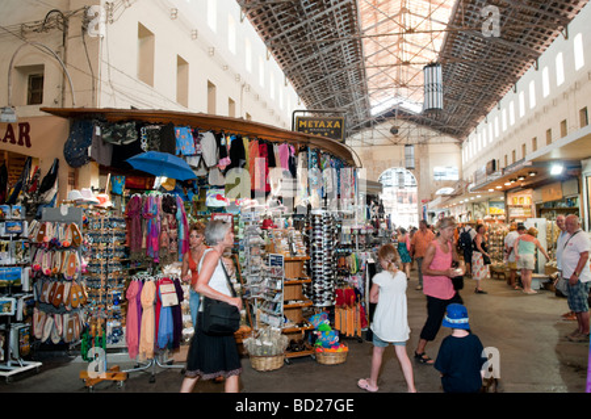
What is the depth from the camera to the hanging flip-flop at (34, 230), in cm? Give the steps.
Edges: (37, 220), (30, 241)
Actual size across the line of sight ≈ 28.5 cm
Apparent size = √((37 − 30)² + (241 − 220)²) = 22 px
Focal length ≈ 400 px
Distance from the camera = focal length × actual size / apparent size = 400 × 28.5 / 22 = 518.2 cm
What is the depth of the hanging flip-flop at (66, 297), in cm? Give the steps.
Edges: (67, 282), (66, 309)
Actual size across the line of sight ≈ 35.5 cm
Apparent size = √((67 − 66)² + (309 − 282)²) = 27 px
Distance from the camera = focal length × actual size / apparent size = 400 × 35.5 / 27 = 525.9 cm
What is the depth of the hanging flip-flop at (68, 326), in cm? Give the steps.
Edges: (70, 313), (69, 343)
Actual size across the line of sight ≈ 37.8 cm
Apparent size = √((70 − 69)² + (343 − 313)²) = 30 px
Distance from the camera = focal length × actual size / apparent size = 400 × 37.8 / 30 = 504.0 cm
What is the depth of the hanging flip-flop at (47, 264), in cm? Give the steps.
Edges: (46, 251), (46, 275)
Actual size across the line of sight ≈ 30.6 cm
Apparent size = 275 − 251 = 24 px
Distance from the camera = focal length × actual size / apparent size = 400 × 30.6 / 24 = 510.0 cm
